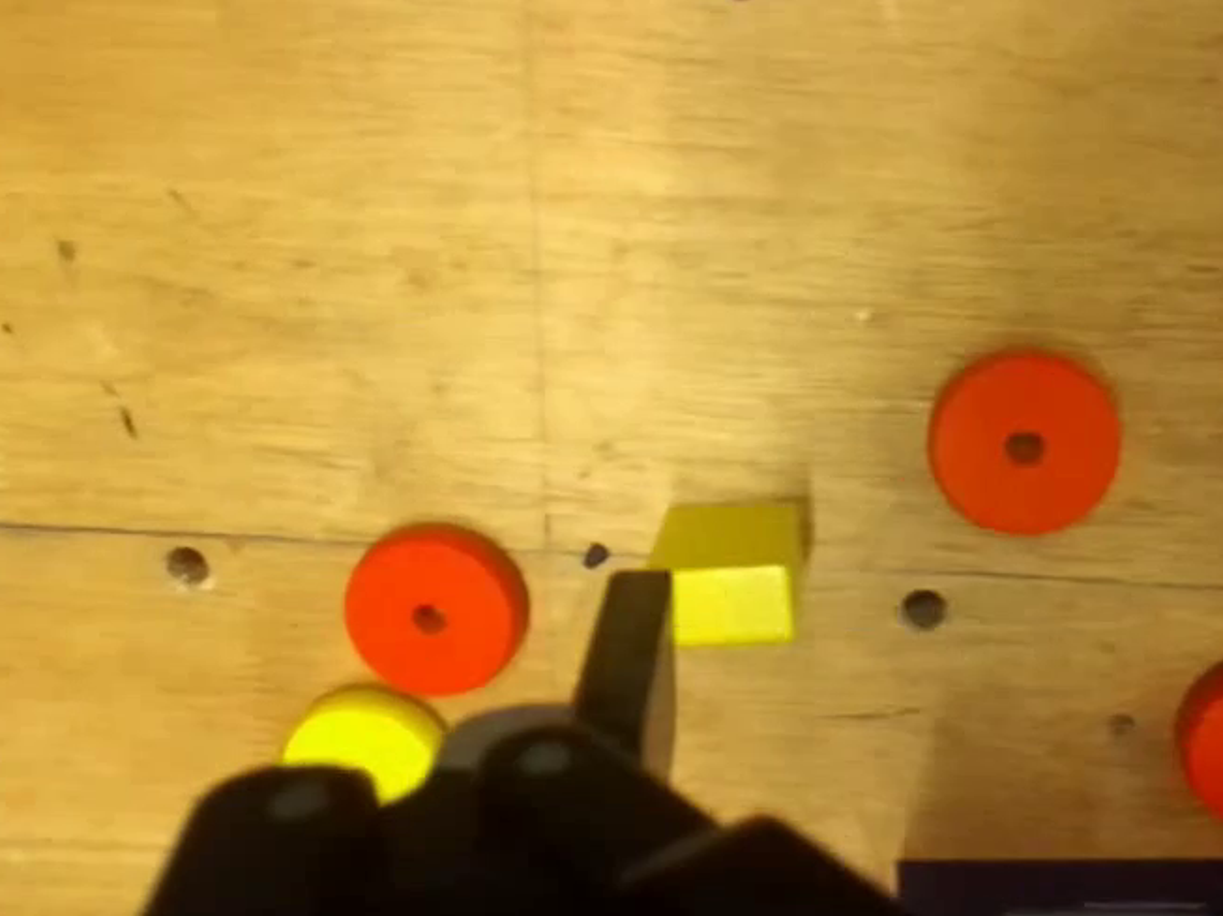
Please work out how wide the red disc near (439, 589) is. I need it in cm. About 3.8 cm
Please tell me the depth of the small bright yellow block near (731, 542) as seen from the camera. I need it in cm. About 26.3 cm
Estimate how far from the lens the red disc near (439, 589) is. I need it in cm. About 28.4 cm
